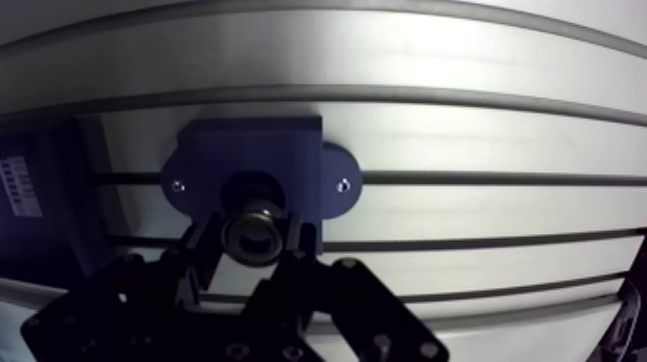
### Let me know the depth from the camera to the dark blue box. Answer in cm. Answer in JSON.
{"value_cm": 23.0}

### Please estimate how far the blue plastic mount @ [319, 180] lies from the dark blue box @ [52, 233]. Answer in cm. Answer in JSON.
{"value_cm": 21.4}

